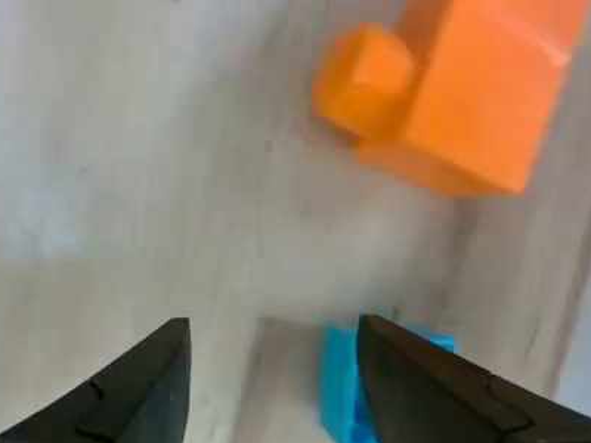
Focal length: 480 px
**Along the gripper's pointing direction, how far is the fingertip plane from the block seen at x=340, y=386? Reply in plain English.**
In the pointing direction, the distance still to close between the jaws and the block seen at x=340, y=386 is 0.021 metres.

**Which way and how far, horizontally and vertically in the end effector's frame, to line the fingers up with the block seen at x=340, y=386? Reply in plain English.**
The alignment correction needed for the block seen at x=340, y=386 in gripper coordinates is 0.019 metres to the right and 0.026 metres down.

